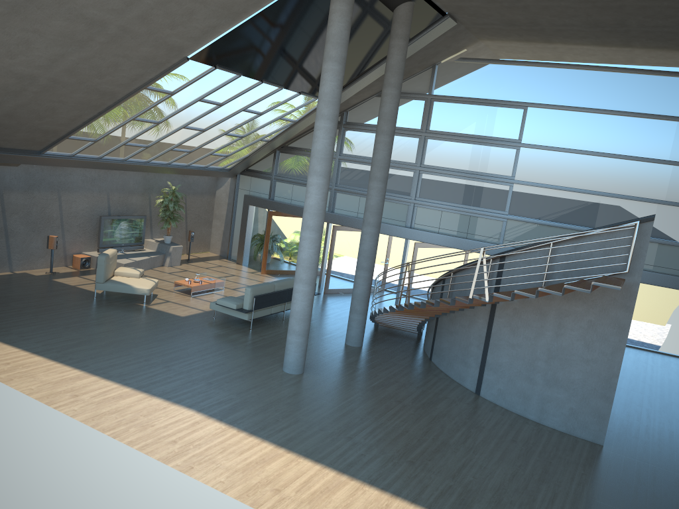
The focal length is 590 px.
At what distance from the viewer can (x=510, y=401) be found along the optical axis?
10.0 meters

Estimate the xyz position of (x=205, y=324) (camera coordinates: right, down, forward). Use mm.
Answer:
(-2817, 1475, 12396)

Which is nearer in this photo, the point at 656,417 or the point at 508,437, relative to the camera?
the point at 508,437

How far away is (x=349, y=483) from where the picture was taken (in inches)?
278

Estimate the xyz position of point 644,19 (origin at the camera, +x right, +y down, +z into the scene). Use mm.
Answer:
(5663, -4369, 10930)

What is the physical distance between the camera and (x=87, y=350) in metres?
10.1

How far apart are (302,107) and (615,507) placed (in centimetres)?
1139

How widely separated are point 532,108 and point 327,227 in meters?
6.41

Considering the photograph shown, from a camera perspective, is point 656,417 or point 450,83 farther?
point 450,83

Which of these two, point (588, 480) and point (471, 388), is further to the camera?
point (471, 388)

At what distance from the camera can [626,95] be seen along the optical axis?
13.4 meters

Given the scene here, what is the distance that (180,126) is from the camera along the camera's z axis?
1405cm

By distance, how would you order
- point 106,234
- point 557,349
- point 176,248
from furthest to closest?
point 176,248, point 106,234, point 557,349

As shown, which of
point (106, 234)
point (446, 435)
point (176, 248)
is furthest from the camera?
point (176, 248)

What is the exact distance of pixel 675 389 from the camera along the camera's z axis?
1249 centimetres

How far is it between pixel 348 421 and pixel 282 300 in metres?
4.96

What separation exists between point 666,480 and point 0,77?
11983 mm

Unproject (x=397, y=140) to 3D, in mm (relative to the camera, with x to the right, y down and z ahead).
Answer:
(1559, -3073, 15801)

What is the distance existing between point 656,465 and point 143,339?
28.8ft

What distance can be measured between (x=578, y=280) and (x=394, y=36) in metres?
5.77

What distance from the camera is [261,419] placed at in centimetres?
838

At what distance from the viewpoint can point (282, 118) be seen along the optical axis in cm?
1551

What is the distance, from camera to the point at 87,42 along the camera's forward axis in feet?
31.0
